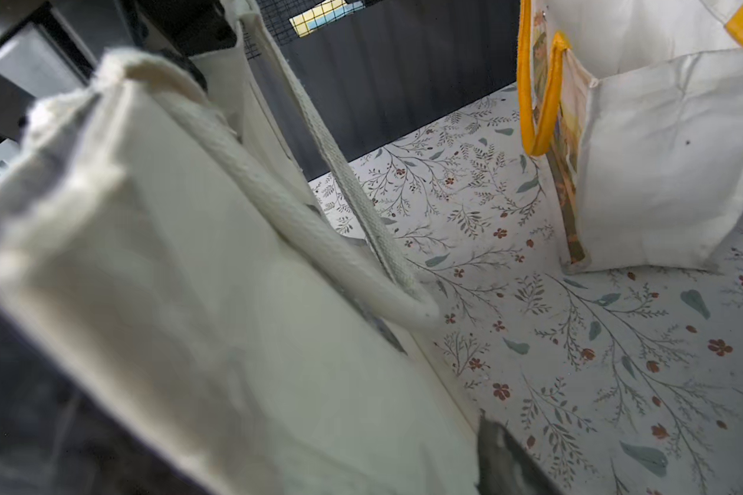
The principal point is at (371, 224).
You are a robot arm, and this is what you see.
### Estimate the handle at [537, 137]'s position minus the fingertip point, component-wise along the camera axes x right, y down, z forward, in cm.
[19.5, -13.4, 34.3]

